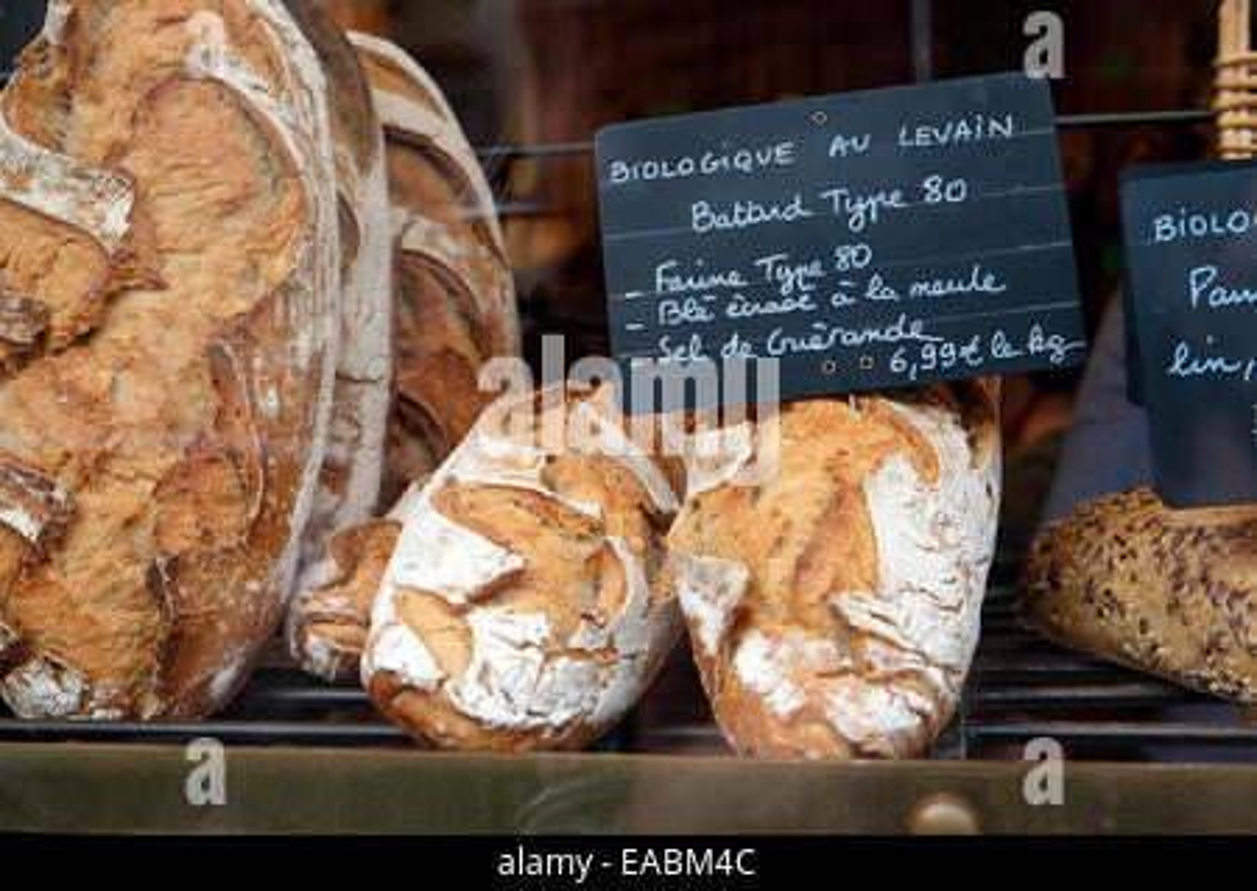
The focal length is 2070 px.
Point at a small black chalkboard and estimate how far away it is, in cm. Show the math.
Location: (839, 241)
Edges: (604, 252), (1068, 224)
Apparent span = sqrt((1068 - 604)**2 + (252 - 224)**2) = 465 px
Actual span ~ 14.9 cm
Distance from the camera = focal length * actual span / apparent span = 2070 * 14.9 / 465 = 66.3 cm
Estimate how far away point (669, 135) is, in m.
0.670
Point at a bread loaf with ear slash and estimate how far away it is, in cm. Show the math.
Location: (839, 568)
Edges: (769, 755), (906, 392)
Apparent span = sqrt((906 - 769)**2 + (755 - 392)**2) = 388 px
Actual span ~ 11.8 cm
Distance from the camera = focal length * actual span / apparent span = 2070 * 11.8 / 388 = 63.0 cm
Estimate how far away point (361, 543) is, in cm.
72.5
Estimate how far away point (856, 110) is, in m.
0.664
